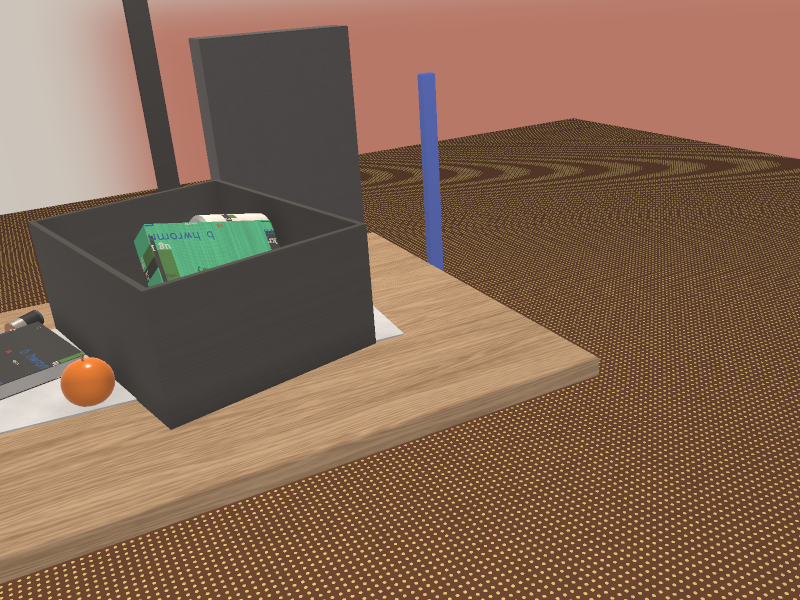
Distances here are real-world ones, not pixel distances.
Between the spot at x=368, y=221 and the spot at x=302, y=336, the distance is 343.3 centimetres.
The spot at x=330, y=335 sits 98.2 centimetres from the camera.
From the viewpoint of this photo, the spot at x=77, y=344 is 107.7 centimetres away.
